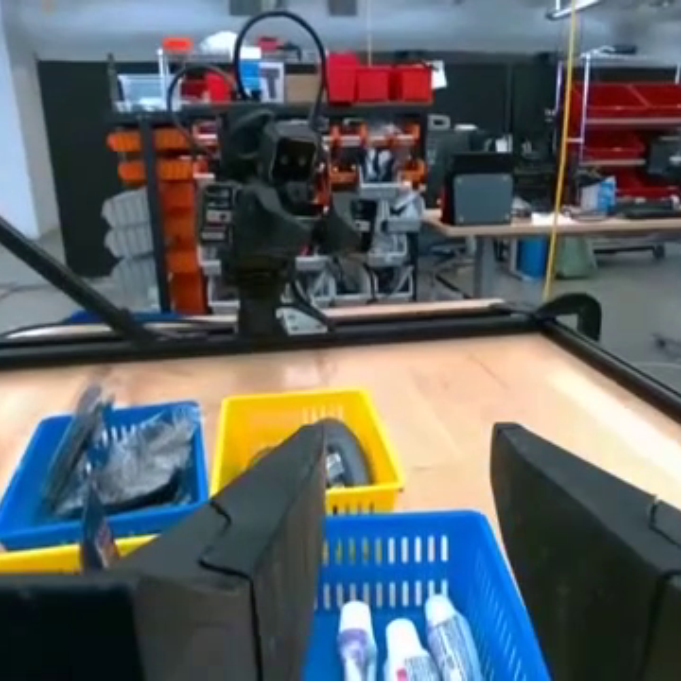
Does the end effector need a leftward or rightward shift to align with the blue basket at (x=17, y=530)?
A) left
B) right
A
Looking at the wrist feed, should the fingers be moved up or down to point at the blue basket at (x=17, y=530)?
A) up
B) down
B
Looking at the gripper, is the yellow basket at (x=261, y=419) off to its left or its right?
A) left
B) right
A
Camera distance of the blue basket at (x=17, y=530)?
A) 196 mm
B) 74 mm
C) 121 mm
D) 317 mm
D
